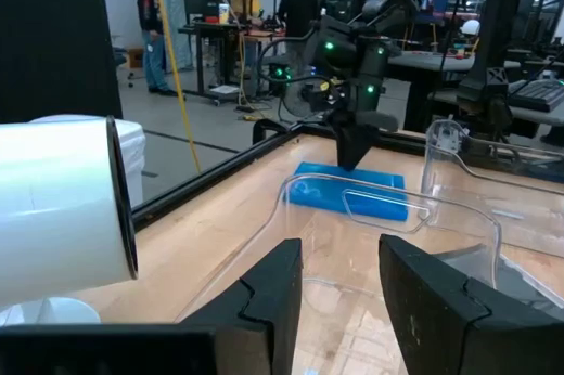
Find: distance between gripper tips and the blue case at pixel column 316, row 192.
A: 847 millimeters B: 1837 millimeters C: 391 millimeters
C: 391 millimeters
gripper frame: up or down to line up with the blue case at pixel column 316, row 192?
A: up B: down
B: down
